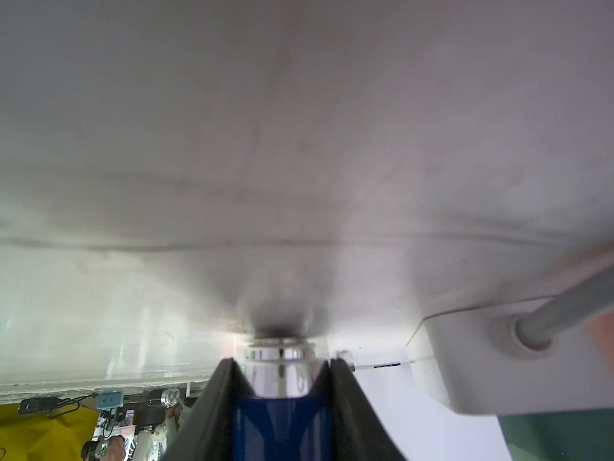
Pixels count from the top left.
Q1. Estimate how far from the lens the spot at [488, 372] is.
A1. Approx. 3.8 in.

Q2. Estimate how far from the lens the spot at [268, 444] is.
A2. Approx. 2.4 in.

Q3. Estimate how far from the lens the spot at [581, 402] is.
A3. Approx. 3.5 in.

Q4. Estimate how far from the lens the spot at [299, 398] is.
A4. Approx. 2.6 in.

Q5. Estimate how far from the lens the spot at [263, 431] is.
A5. Approx. 2.5 in.

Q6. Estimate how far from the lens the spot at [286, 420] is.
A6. Approx. 2.5 in.

